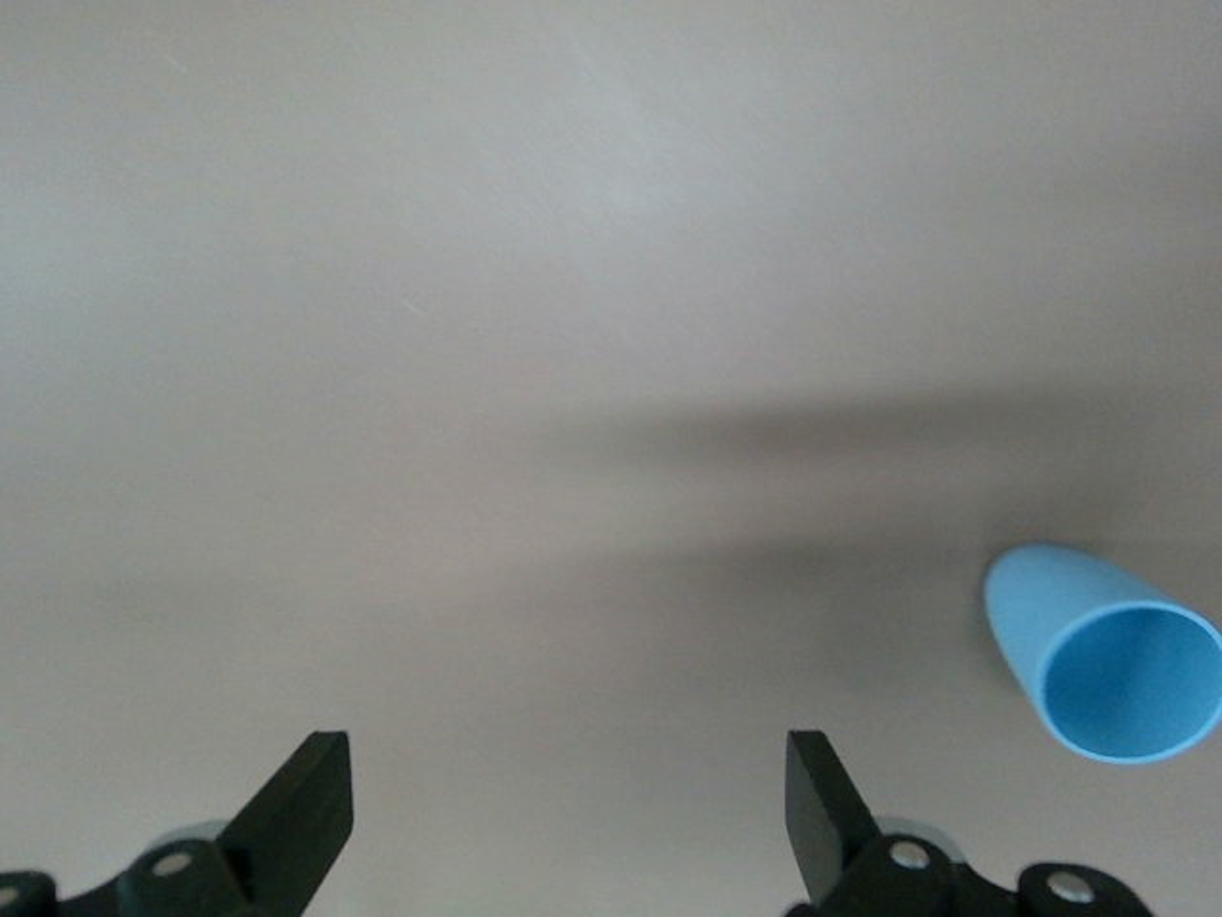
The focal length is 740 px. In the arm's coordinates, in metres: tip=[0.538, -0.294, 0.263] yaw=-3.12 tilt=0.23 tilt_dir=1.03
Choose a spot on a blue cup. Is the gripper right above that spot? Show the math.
Blue cup: pixel (1117, 667)
Going straight down, the gripper lands at: (653, 448)
Error right in the image ≈ 0.237 m
Error up in the image ≈ -0.100 m
Image right, in the arm's axes = (cos(yaw), sin(yaw)) = (cos(-3.12), sin(-3.12)) = (-1.000, -0.022)
Image up, in the arm's axes = (-sin(yaw), cos(yaw)) = (0.022, -1.000)
Move = error right · image right + error up · image up = 0.237 · (-1.000, -0.022) + (-0.100) · (0.022, -1.000) = (-0.239, 0.095) m
New position = tip + move = (0.538, -0.294) + (-0.239, 0.095) = (0.299, -0.199) m
Length of the move = √((-0.239)² + 0.095²) = 0.257 m
Lined up (within 0.02 m)? 0.257 ≥ 0.02, so no
